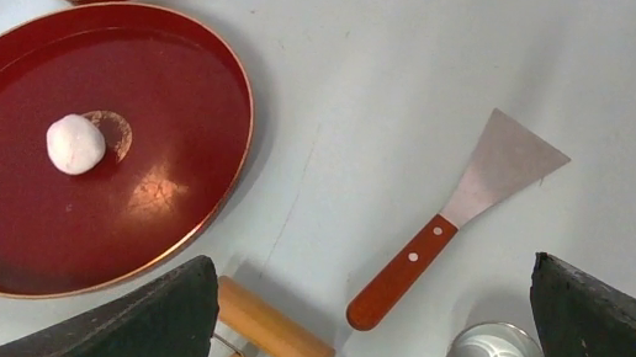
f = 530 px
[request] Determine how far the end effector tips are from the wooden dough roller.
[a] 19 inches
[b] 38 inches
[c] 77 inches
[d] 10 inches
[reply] d
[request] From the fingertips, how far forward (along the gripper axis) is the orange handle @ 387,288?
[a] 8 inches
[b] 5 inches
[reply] b
